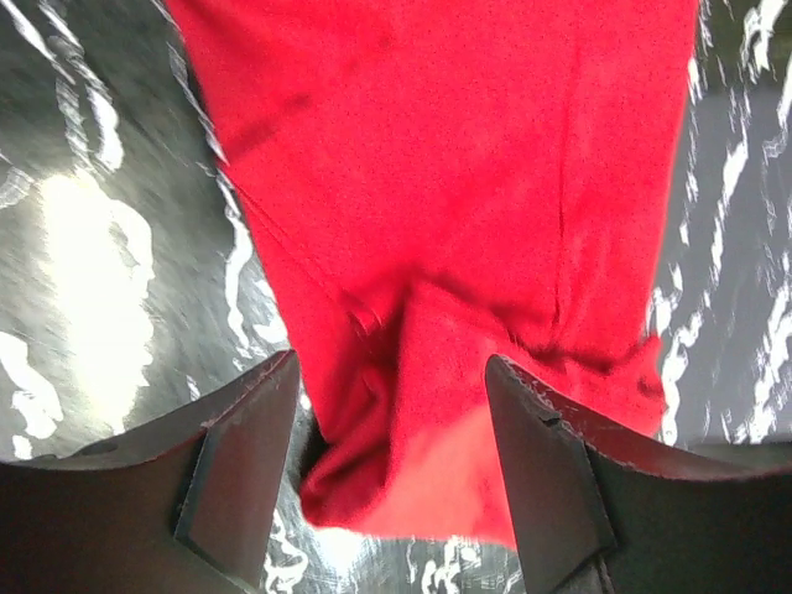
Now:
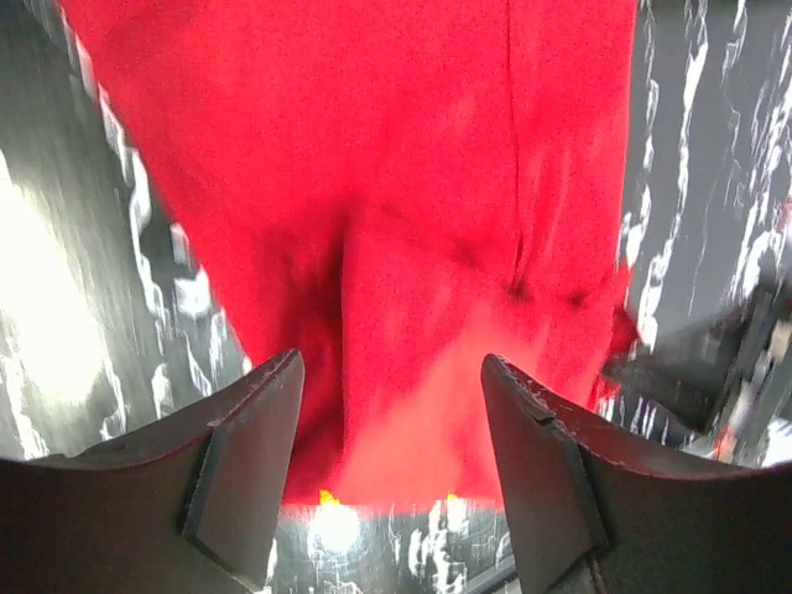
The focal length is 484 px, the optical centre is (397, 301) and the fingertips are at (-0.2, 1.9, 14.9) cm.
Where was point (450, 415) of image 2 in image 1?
[478, 463]
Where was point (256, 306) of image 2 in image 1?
[325, 359]
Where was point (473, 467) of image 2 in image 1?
[493, 511]
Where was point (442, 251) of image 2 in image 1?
[487, 316]
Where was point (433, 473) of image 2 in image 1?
[459, 513]
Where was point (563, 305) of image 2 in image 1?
[593, 370]
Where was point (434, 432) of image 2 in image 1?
[464, 476]
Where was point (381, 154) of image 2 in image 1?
[443, 232]
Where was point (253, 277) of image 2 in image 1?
[324, 335]
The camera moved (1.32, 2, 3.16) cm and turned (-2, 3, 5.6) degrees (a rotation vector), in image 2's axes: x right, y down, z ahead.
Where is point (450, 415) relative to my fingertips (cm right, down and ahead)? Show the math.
Match in image 1: (478, 463)
Lens distortion: small
Corrected for the turn = (478, 463) rotated by (2, -3, -5.6) degrees = (466, 436)
Disparity in y = 436 - 415 = 21 px
Pixels from centre = 436 - 301 = 135 px
Depth = (focal length × move down - pixels from centre × move ahead) / disparity = (484 × 2 - 135 × 3.16) / 21 = (968 - 426.6) / 21 = 541.4 / 21 = 25.8 cm
Right of the camera = (x - centre x) × depth / focal length = (450 - 397) × 25.8 / 484 = 2.8 cm
Down from the camera = (y - centre y) × depth / focal length = (415 - 301) × 25.8 / 484 = 6.1 cm
From the fingertips = (right, down, depth) - fingertips = (2.8, 6.1, 25.8) - (-0.2, 1.9, 14.9) = (3.0, 4.2, 10.9) cm
Would the fingertips close on that exact spot? no
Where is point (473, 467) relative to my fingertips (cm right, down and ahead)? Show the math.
Match in image 1: (493, 511)
Lens distortion: small, but the point shifts too little to triangulate reliably
Estimated depth ≈ 30.0 cm
Right of the camera = (x - centre x) × depth / focal length = (473 - 397) × 30.0 / 484 = 4.7 cm
Down from the camera = (y - centre y) × depth / focal length = (467 - 301) × 30.0 / 484 = 10.3 cm
From the fingertips = (right, down, depth) - fingertips = (4.7, 10.3, 30.0) - (-0.2, 1.9, 14.9) = (4.9, 8.4, 15.1) cm
Would the fingertips close on that exact spot? no
